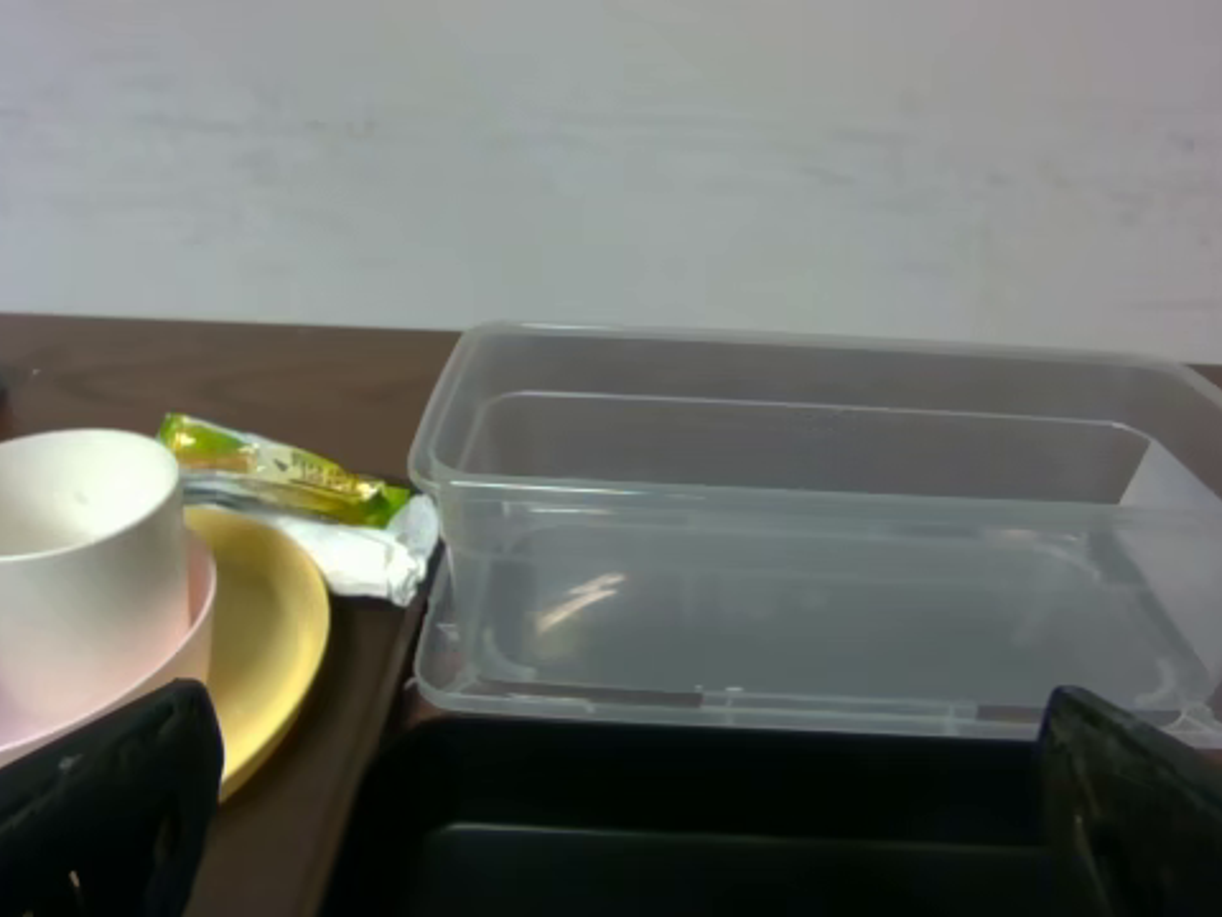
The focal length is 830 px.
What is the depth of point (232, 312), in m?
0.608
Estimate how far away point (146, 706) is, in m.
0.088
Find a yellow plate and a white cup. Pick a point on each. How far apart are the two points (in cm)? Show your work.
Yellow plate: pixel (271, 638), depth ≈ 31.2 cm
White cup: pixel (44, 520), depth ≈ 27.9 cm
Offset in the image plane ≈ 7.9 cm
Depth offset = 31.2 − 27.9 = 3.3 cm
Distance = √(offset in the image plane² + depth offset²) = √(7.9² + 3.3²) = 8.6 cm
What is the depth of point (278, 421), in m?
0.488
